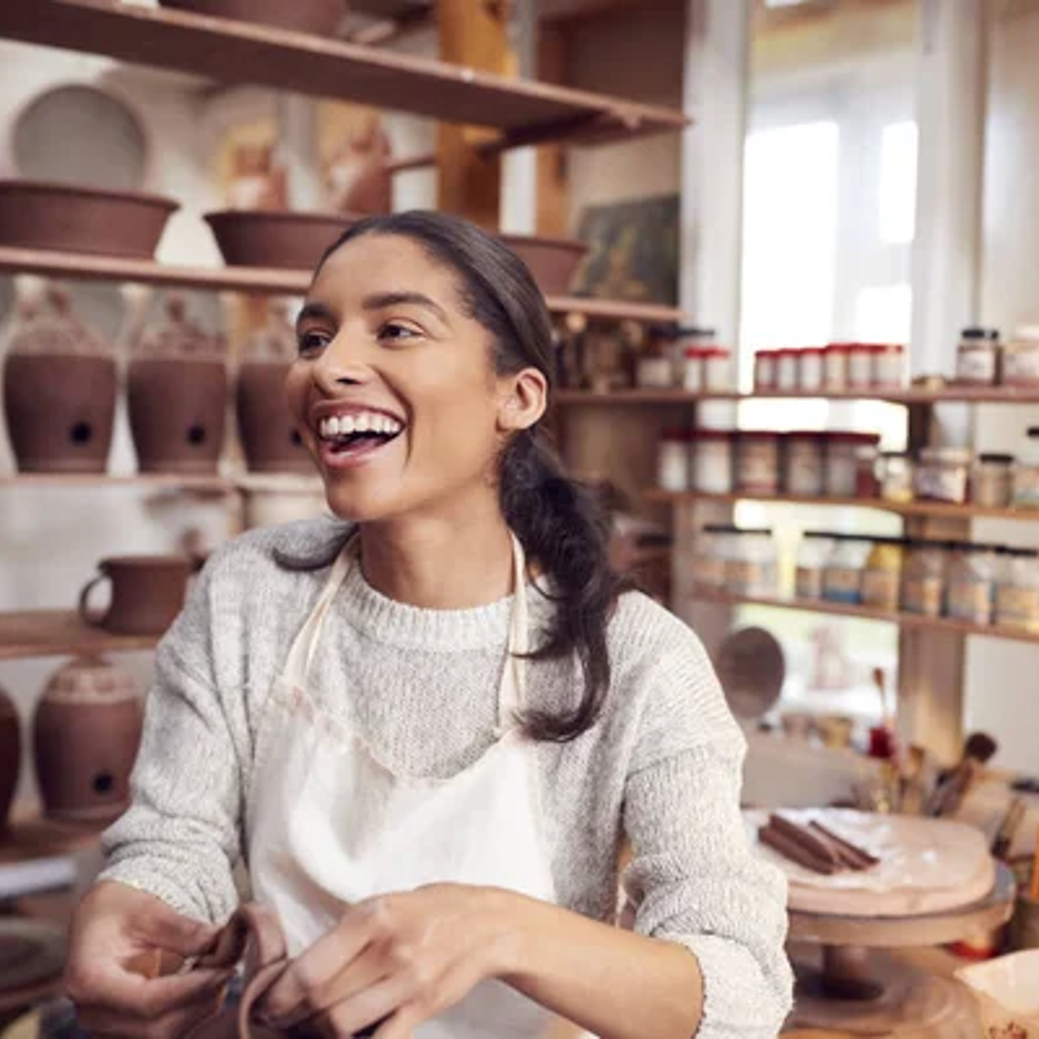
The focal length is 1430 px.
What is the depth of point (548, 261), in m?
2.74
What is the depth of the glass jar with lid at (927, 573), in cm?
251.2
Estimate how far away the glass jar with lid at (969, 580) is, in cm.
243.6
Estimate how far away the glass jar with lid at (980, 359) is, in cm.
240.6
